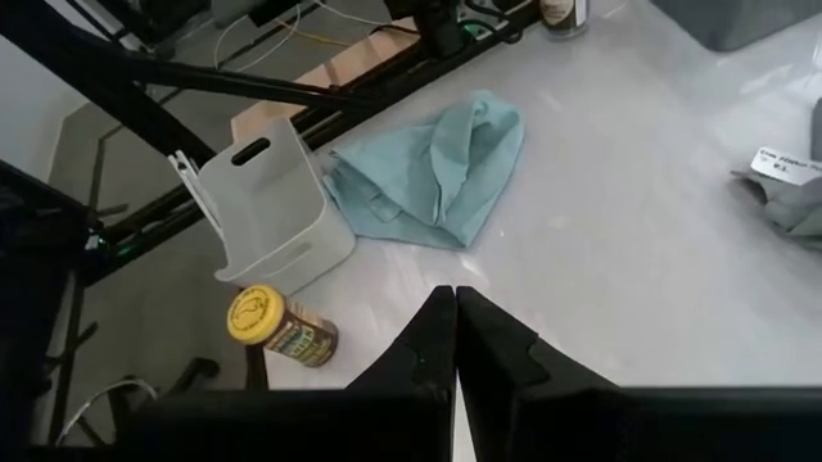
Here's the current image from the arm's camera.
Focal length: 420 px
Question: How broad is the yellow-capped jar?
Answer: Around 0.043m across.

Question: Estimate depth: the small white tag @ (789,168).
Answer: Roughly 0.342m from the viewpoint.

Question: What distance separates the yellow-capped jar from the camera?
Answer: Around 0.338m.

